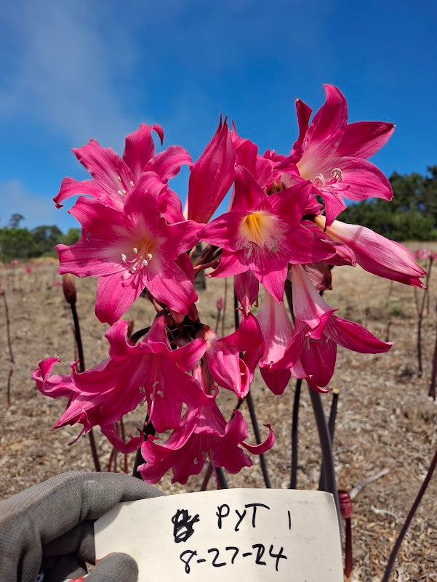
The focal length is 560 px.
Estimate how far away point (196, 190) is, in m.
0.324
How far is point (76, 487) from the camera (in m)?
0.324
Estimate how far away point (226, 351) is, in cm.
31.0
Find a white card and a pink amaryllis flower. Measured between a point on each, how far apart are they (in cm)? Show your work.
White card: pixel (227, 537), depth ~ 30.9 cm
Pink amaryllis flower: pixel (129, 381), depth ~ 31.7 cm
Offset across the image ~ 10.2 cm
Depth offset = 31.7 - 30.9 = 0.8 cm
Straight-line distance = sqrt(offset across the image**2 + depth offset**2) = sqrt(10.2**2 + 0.8**2) = 10.2 cm
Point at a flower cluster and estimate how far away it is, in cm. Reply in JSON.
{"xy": [233, 245], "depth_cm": 30.4}
